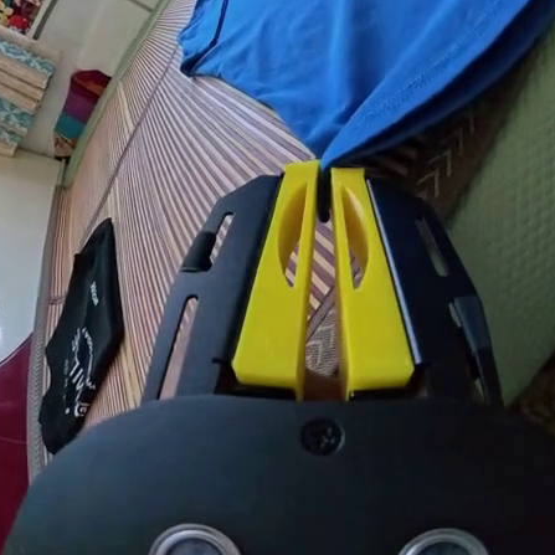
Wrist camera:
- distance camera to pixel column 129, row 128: 1.204 metres
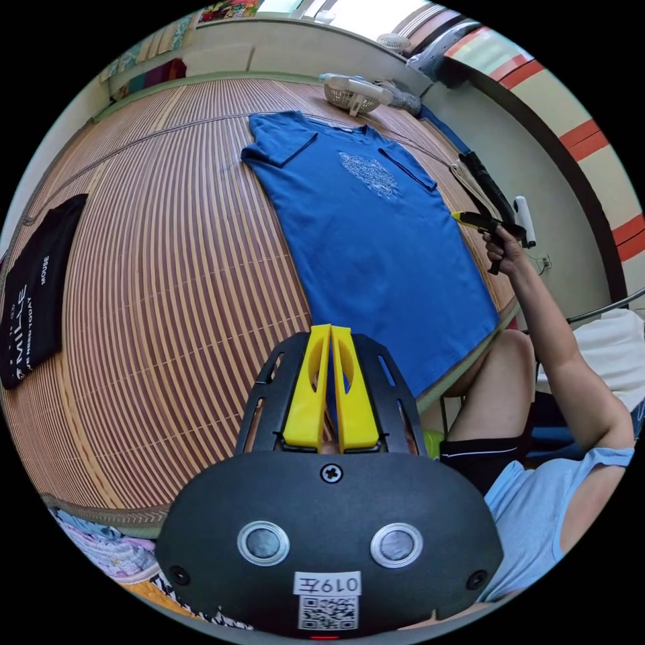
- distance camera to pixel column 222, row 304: 0.282 metres
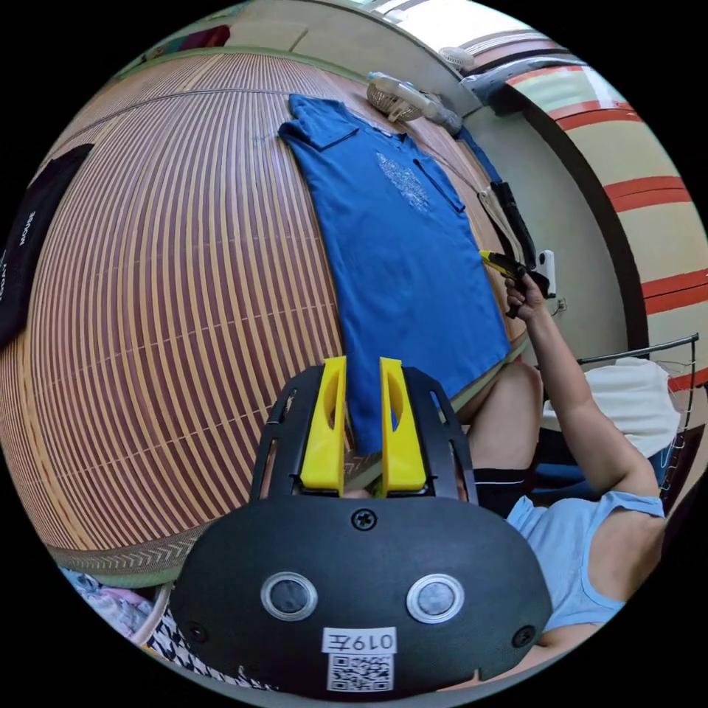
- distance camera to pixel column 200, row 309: 0.209 metres
